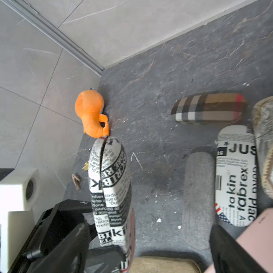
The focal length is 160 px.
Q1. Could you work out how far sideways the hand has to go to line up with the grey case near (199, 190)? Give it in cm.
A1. The TCP must translate sideways to align with the grey case near (199, 190), by 8.6 cm right.

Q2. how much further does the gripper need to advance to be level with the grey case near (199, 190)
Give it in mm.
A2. The gripper's remaining advance to be level with the grey case near (199, 190) is 164 mm.

